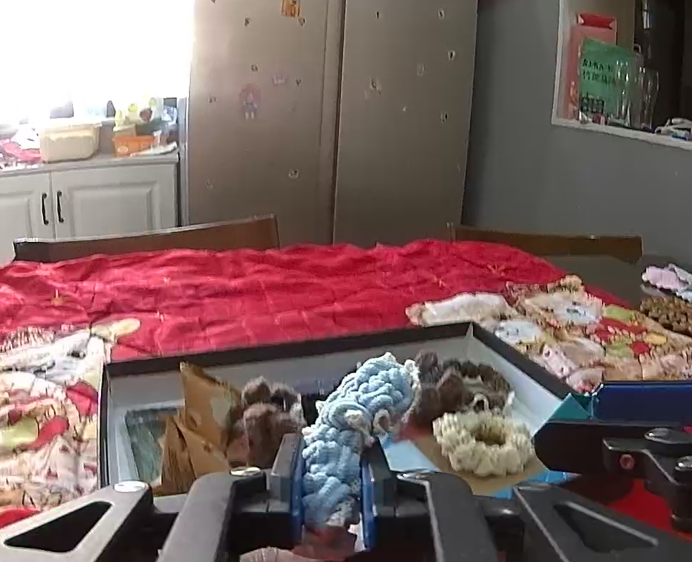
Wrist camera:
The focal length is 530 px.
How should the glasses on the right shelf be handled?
Gently, they can break

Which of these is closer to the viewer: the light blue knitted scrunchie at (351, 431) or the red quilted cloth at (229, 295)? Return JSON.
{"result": "light blue knitted scrunchie"}

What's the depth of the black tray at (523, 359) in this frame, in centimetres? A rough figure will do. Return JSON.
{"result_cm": 42}

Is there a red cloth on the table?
Yes, there is

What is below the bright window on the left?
A white cabinet with black handles

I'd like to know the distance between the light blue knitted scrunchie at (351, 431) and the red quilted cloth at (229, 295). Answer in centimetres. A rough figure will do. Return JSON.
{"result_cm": 48}

